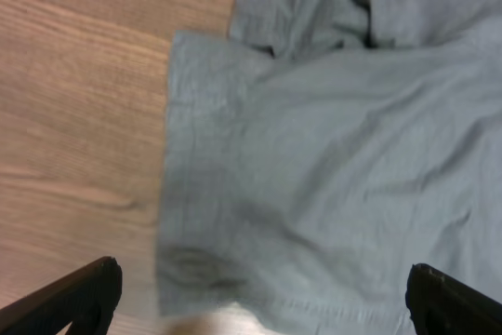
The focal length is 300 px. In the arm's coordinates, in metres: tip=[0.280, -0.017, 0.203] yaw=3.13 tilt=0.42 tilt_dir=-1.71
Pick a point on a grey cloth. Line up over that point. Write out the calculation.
Grey cloth: at (364, 157)
Where the gripper would land: (253, 192)
Gap right in the image ≈ 0.114 m
Gap up in the image ≈ 0.036 m
Image right, in the arm's axes = (cos(yaw), sin(yaw)) = (cos(3.13), sin(3.13)) = (-1.000, 0.012)
Image up, in the arm's axes = (-sin(yaw), cos(yaw)) = (-0.012, -1.000)
Move = gap right × image right + gap up × image up = 0.114 × (-1.000, 0.012) + 0.036 × (-0.012, -1.000) = (-0.114, -0.035) m
New position = tip + move = (0.280, -0.017) + (-0.114, -0.035) = (0.166, -0.052) m
Length of the move = √((-0.114)² + (-0.035)²) = 0.119 m
Lined up before moving (within 0.02 m)? 0.119 ≥ 0.02, so no
